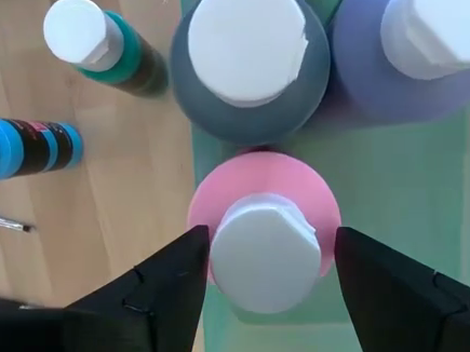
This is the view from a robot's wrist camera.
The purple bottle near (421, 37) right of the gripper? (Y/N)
Y
